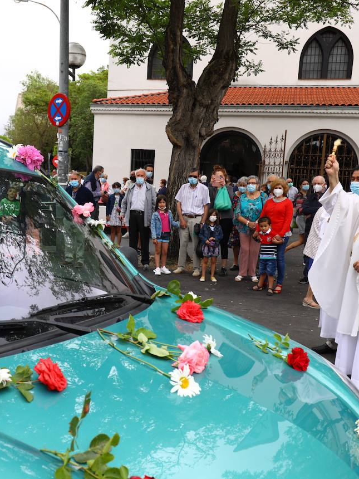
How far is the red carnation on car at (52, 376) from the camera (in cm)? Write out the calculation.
Endpoints: (39, 359), (61, 391)
Physical size ~ 12.9 cm
Size in pixels = sqrt((61 - 39)**2 + (391 - 359)**2) = 39 px
Focal length ~ 510 px
Depth = focal length * physical size / size in pixels = 510 * 12.9 / 39 = 168.7 cm
